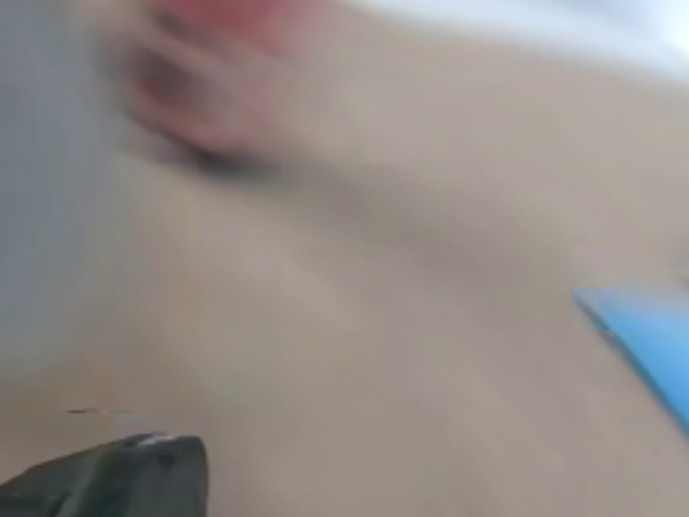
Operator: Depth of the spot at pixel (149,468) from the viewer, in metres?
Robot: About 0.083 m from the camera.
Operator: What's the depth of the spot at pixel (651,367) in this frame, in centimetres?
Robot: 34.8 cm from the camera.
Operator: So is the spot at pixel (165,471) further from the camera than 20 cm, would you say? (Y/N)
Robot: N
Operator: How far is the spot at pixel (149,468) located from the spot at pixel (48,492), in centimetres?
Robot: My estimate is 0.9 cm.
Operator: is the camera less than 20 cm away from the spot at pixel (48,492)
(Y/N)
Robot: Y
